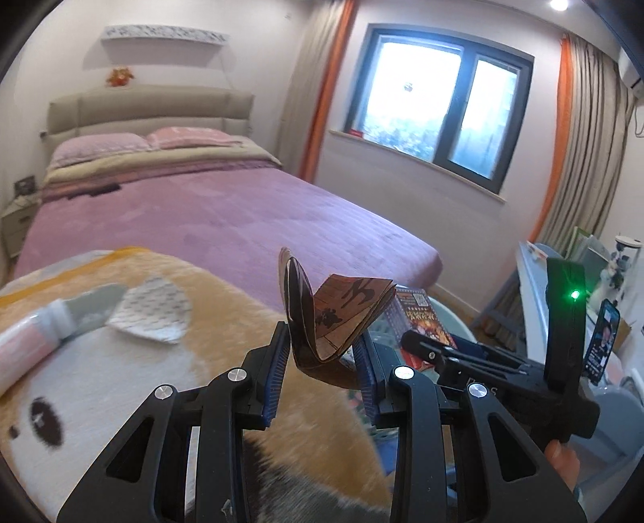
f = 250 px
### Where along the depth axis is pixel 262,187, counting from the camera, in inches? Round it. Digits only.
51

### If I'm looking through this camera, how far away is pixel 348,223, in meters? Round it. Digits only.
1.13

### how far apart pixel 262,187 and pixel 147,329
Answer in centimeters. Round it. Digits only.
122

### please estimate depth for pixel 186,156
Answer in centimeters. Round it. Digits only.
122

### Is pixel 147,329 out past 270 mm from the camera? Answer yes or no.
no

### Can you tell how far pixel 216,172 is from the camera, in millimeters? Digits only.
1383

